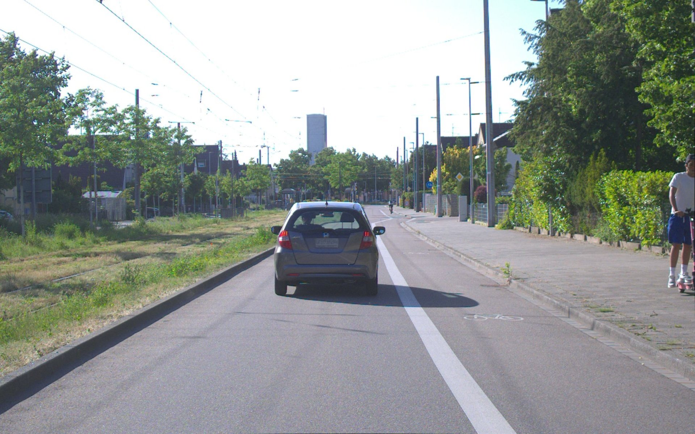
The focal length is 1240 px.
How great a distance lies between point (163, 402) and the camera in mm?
9181

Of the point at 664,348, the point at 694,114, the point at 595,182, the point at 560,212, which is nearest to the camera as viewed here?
the point at 664,348

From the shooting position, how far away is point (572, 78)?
129 ft

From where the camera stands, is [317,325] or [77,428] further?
[317,325]

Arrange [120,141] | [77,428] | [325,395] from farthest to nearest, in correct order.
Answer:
[120,141] > [325,395] > [77,428]

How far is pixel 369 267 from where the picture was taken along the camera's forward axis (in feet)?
61.7

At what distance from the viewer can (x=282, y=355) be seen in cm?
1194

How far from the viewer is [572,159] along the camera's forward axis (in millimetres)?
40837

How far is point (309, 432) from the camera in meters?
8.09

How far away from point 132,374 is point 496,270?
16.3 meters

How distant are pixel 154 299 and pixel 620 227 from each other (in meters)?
21.3

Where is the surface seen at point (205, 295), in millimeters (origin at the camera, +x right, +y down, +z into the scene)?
(-2148, 1267, 19114)

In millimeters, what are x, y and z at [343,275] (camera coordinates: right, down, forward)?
(-21, 947, 18806)

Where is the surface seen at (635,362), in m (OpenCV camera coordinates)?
(2.71, 1.39, 11.58)

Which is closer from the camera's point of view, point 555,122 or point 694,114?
point 694,114

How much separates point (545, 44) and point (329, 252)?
28551mm

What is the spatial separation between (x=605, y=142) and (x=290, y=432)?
104 ft

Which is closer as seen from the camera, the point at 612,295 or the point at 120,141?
the point at 612,295

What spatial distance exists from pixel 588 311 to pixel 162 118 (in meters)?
49.0

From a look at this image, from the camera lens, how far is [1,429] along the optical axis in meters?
8.11

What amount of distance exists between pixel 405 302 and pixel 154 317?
14.4ft

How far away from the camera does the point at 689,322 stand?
13965 mm

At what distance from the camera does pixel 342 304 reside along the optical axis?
17.8 m
